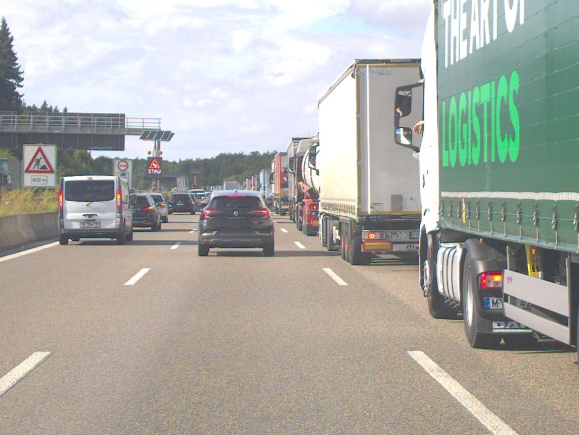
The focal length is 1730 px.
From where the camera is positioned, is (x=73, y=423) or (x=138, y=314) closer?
(x=73, y=423)

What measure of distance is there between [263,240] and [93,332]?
819 inches

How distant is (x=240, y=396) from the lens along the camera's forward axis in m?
13.1

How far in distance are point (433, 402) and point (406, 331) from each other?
6311 millimetres

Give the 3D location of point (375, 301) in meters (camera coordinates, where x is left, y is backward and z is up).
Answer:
(-1.19, -24.01, -1.15)

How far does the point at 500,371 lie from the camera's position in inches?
588

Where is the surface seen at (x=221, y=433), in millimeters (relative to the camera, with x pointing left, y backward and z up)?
(433, -11054, -1369)

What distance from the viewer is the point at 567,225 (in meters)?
11.9

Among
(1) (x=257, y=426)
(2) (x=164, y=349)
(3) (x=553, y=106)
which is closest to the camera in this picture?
(1) (x=257, y=426)

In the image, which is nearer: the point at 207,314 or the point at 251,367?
the point at 251,367

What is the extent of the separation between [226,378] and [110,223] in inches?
1366

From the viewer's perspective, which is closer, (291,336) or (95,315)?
(291,336)

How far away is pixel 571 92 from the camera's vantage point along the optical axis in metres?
11.9

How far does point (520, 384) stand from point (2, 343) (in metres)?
5.97

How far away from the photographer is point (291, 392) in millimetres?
13183

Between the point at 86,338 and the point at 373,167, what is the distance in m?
14.9

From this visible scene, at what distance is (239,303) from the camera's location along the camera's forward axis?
77.3 feet

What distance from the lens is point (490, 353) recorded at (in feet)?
54.4

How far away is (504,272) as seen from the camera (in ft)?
53.2

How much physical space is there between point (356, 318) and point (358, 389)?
23.6ft

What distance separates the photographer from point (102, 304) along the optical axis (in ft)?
76.3

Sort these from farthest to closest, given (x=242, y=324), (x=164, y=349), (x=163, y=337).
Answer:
(x=242, y=324)
(x=163, y=337)
(x=164, y=349)

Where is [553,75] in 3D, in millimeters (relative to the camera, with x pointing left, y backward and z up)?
(-1905, -12512, 1011)
